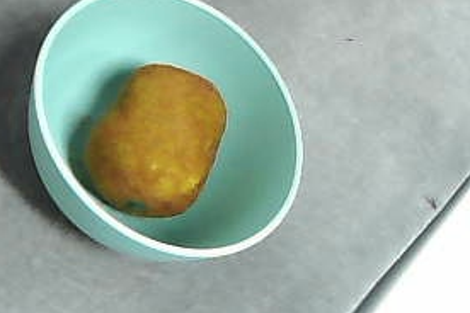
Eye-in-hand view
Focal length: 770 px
### Where along the depth axis is the yellowish fruit, counting from the camera?
The yellowish fruit sits about 31.4 centimeters away.

### What would you say the width of the yellowish fruit is?
Around 5.1 centimeters, I'd say.

